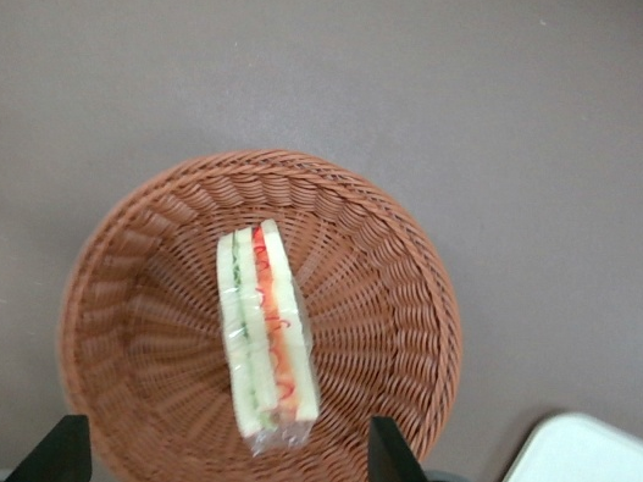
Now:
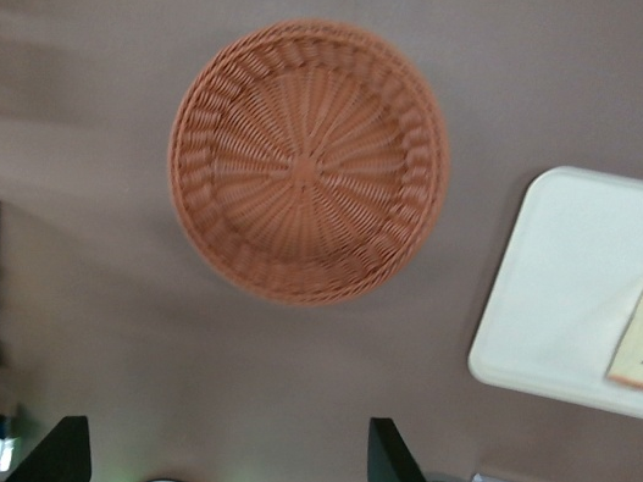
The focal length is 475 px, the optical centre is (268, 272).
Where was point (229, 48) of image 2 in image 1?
[196, 164]
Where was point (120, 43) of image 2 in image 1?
[46, 105]
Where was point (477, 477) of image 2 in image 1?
out of view
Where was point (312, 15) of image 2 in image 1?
[317, 147]
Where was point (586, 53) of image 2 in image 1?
[628, 286]
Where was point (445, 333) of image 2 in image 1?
out of view
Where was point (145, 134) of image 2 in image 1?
[50, 233]
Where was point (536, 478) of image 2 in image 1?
out of view
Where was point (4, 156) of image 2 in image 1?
out of view
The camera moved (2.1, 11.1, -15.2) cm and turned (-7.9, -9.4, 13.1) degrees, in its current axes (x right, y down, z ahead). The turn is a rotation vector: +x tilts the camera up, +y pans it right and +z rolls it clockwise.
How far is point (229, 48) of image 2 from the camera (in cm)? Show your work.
Same point in image 1: (196, 164)
Lens distortion: small
Corrected for the turn = (196, 164) rotated by (7.9, 9.4, -13.1) degrees = (242, 106)
Disparity in y = 106 − 48 = 58 px
Pixels from centre = 106 − 272 = -166 px
Depth = (focal length × move down − pixels from centre × move ahead) ÷ disparity = (475 × 11.1 − (-166) × (-15.2)) ÷ 58 = (5272.5 − 2523.2) ÷ 58 = 2749.3 ÷ 58 = 47.4 cm
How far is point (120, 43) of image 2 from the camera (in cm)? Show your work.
Same point in image 1: (46, 105)
Lens distortion: small
Corrected for the turn = (46, 105) rotated by (7.9, 9.4, -13.1) degrees = (88, 89)
Disparity in y = 89 − 43 = 46 px
Pixels from centre = 89 − 272 = -183 px
Depth = (focal length × move down − pixels from centre × move ahead) ÷ disparity = (475 × 11.1 − (-183) × (-15.2)) ÷ 46 = (5272.5 − 2781.6) ÷ 46 = 2490.9 ÷ 46 = 54.1 cm
